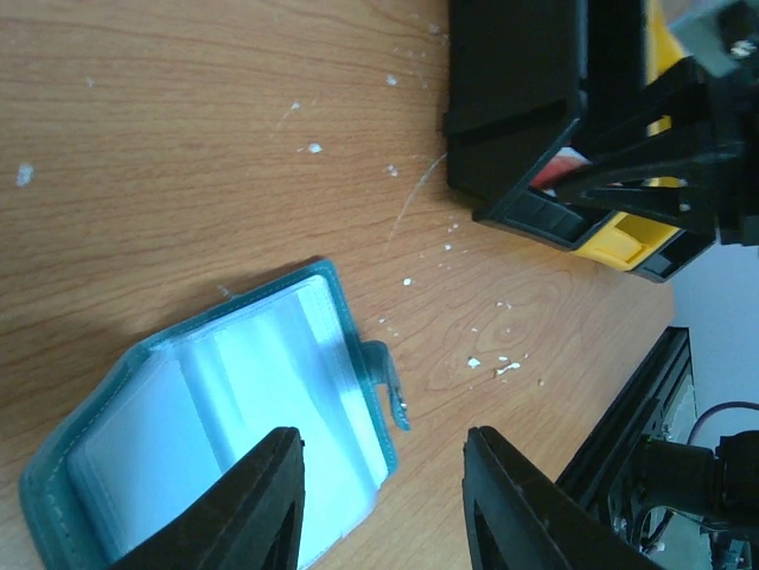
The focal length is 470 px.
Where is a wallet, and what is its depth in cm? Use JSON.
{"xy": [275, 359], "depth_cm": 15.9}
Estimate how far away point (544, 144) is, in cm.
21.3
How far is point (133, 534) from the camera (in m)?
0.125
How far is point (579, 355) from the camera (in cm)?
39.1
